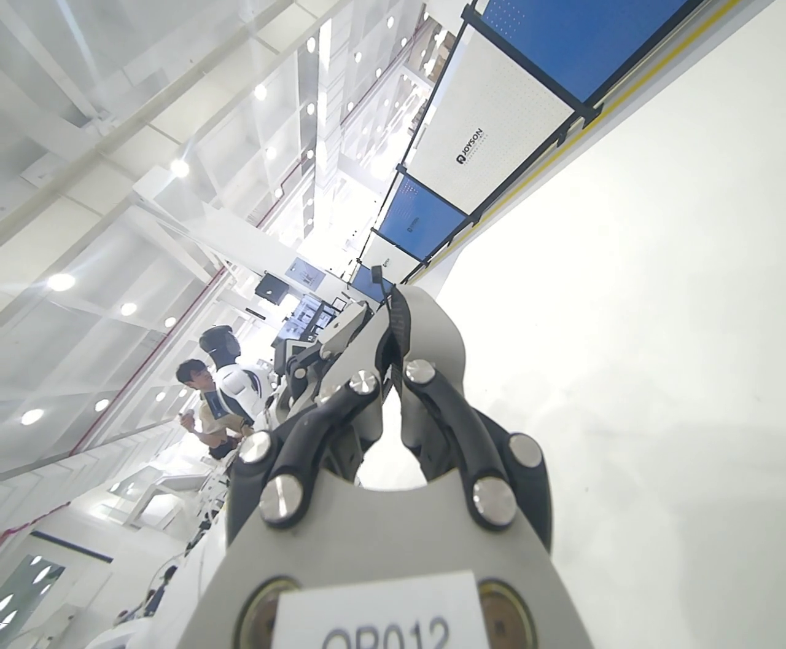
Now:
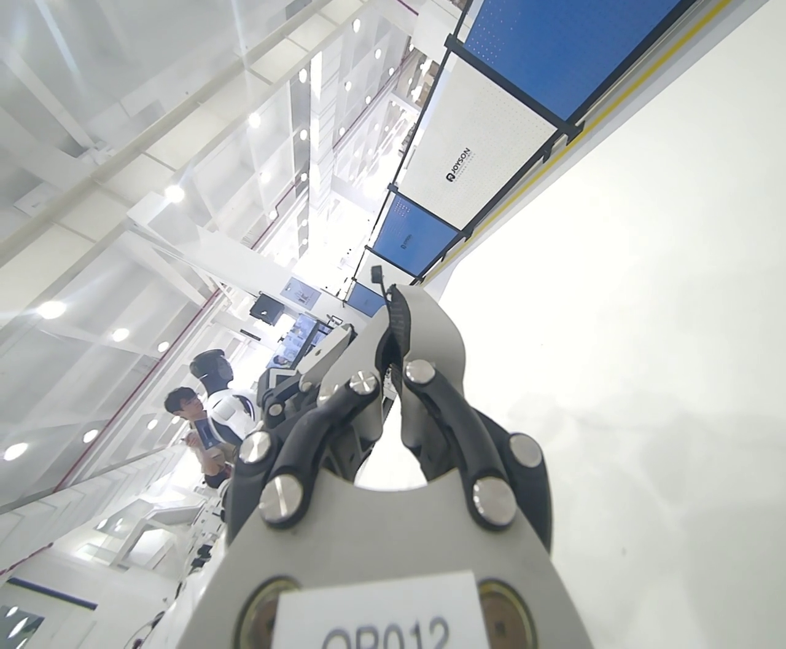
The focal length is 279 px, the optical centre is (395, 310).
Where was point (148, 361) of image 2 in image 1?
[155, 336]
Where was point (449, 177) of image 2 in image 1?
[460, 159]
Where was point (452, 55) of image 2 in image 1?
[469, 27]
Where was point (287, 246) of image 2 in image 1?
[292, 226]
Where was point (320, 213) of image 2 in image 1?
[326, 193]
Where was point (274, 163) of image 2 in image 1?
[280, 138]
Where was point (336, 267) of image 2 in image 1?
[341, 249]
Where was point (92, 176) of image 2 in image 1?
[97, 148]
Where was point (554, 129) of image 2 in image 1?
[571, 111]
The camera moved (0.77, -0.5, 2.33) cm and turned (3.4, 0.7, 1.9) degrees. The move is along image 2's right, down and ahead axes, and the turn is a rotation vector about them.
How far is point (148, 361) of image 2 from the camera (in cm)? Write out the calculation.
Same point in image 1: (155, 336)
Lens distortion: too large to triangulate
Estimated depth ≈ 601.0 cm
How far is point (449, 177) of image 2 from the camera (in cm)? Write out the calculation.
Same point in image 1: (460, 159)
Lens distortion: small
Without the rotation = (460, 159) rotated by (-3.4, -0.7, -1.9) degrees = (450, 178)
Disparity in x = 450 - 449 = 1 px, too small to triangulate
Estimated depth ≈ 260.7 cm
